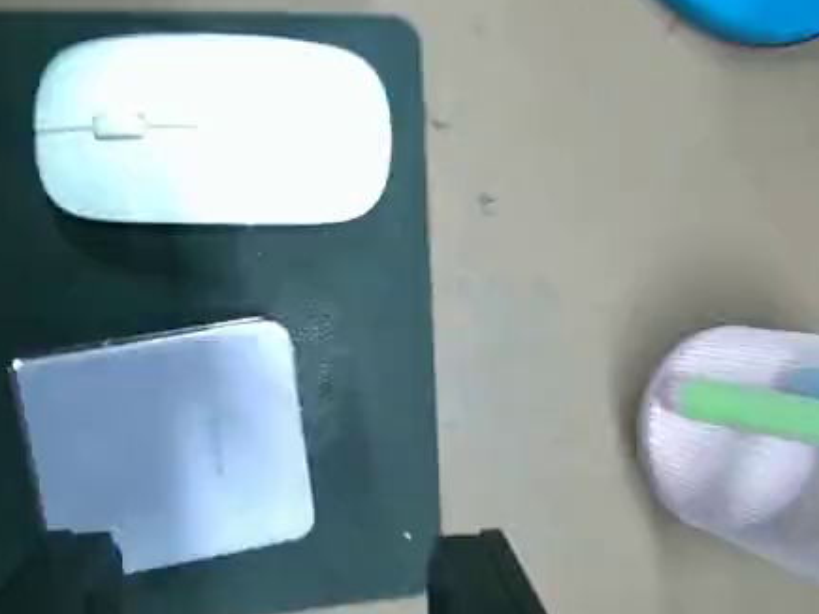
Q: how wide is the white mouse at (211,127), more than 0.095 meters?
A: no
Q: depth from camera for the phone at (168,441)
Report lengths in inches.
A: around 9.3 inches
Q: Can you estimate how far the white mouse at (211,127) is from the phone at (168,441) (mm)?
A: around 101 millimeters
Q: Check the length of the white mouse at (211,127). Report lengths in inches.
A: around 4.4 inches
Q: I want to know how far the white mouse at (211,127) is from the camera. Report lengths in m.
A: around 0.225 meters
